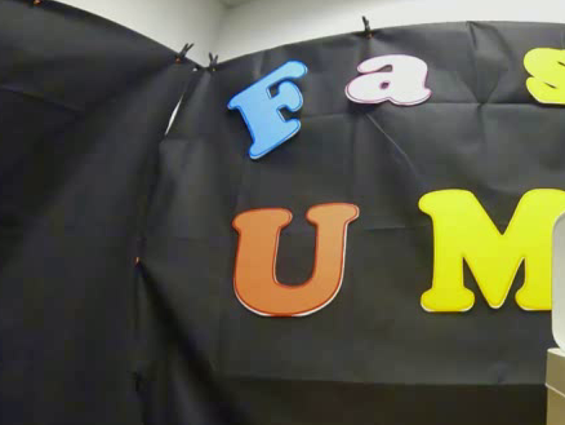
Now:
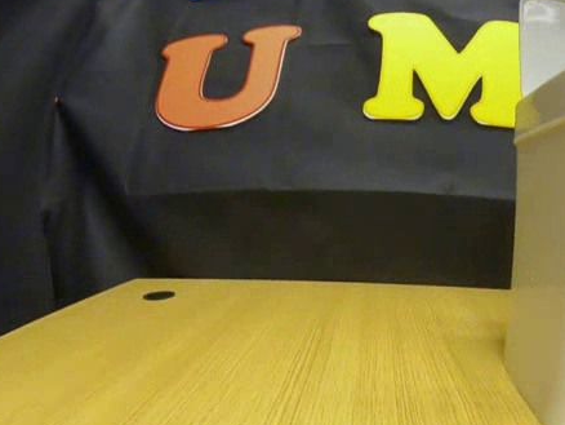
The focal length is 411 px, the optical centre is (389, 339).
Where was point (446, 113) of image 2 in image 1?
[494, 301]
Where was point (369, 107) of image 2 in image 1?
[426, 300]
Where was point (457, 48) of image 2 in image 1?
[500, 228]
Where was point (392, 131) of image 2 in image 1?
[448, 322]
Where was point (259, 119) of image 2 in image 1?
[330, 309]
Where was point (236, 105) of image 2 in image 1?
[308, 293]
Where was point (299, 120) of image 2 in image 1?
[365, 310]
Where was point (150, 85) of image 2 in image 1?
[226, 260]
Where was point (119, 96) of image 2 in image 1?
[197, 265]
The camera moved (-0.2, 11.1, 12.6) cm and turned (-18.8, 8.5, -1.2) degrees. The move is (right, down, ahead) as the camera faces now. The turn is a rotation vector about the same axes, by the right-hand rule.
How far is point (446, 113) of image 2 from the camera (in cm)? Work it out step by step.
In image 1: (494, 301)
Lens distortion: too large to triangulate
Depth by eye ≈ 61.3 cm
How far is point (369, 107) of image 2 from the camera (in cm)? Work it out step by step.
In image 1: (426, 300)
Lens distortion: too large to triangulate
Depth by eye ≈ 61.5 cm
